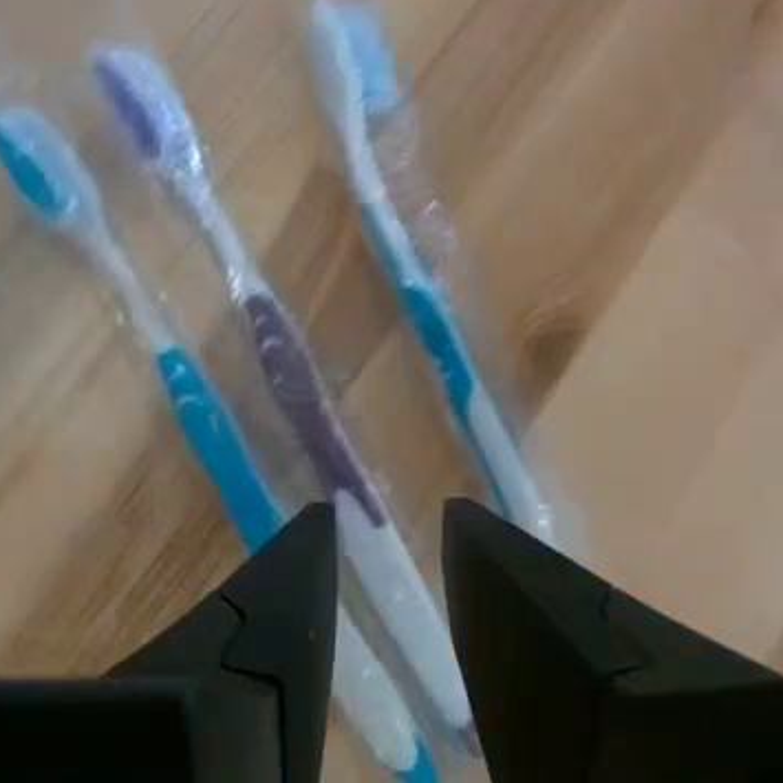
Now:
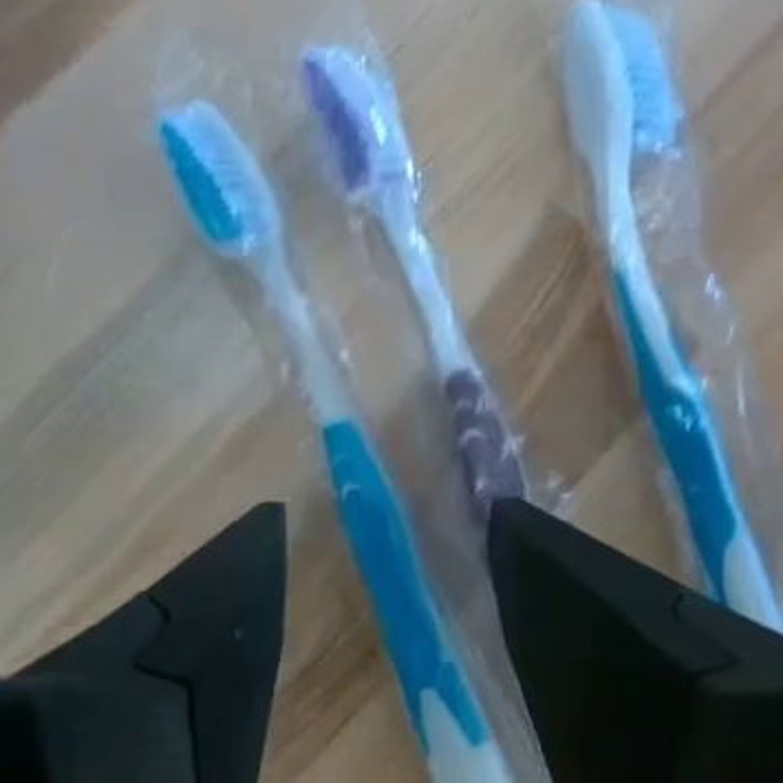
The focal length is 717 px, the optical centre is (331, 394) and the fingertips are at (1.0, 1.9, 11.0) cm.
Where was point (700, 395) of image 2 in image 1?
[441, 300]
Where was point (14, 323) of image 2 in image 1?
out of view
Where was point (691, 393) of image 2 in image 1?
[434, 299]
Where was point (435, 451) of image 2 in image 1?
[247, 361]
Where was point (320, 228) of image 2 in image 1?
[130, 197]
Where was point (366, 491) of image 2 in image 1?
[199, 402]
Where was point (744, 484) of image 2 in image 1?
[481, 362]
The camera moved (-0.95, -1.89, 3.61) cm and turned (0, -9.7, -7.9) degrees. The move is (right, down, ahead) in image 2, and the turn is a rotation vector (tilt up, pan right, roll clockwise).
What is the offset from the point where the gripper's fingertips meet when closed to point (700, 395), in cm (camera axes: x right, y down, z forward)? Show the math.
In image 1: (441, 300)
Lens distortion: small
Corrected for the turn = (441, 300) rotated by (0, 9.7, 7.9) degrees = (582, 321)
Parallax in x = 582 - 700 = -118 px
Pixels from centre = 582 - 331 = 251 px
Depth = (focal length × move right - pixels from centre × move ahead) / parallax = (717 × (-0.95) - 251 × 3.61) / (-118) = (-681.15 - 906.11) / (-118) = -1587.26 / (-118) = 13.5 cm
Right of the camera = (x - centre x) × depth / focal length = (700 - 331) × 13.5 / 717 = 6.9 cm
Down from the camera = (y - centre y) × depth / focal length = (395 - 394) × 13.5 / 717 = 0.0 cm
From the fingertips = (right, down, depth) - fingertips = (6.9, 0.0, 13.5) - (1.0, 1.9, 11.0) = (5.9, -1.9, 2.5) cm
Would closing now pinch that exact spot? no
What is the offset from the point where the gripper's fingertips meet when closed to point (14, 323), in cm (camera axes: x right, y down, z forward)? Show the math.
In image 1: out of view, so can't triangulate
Depth ≈ 13.7 cm
Right of the camera = (x - centre x) × depth / focal length = (14 - 331) × 13.7 / 717 = -6.1 cm
Down from the camera = (y - centre y) × depth / focal length = (323 - 394) × 13.7 / 717 = -1.4 cm
From the fingertips = (right, down, depth) - fingertips = (-6.1, -1.4, 13.7) - (1.0, 1.9, 11.0) = (-7.1, -3.3, 2.7) cm
Would closing now pinch that exact spot? no
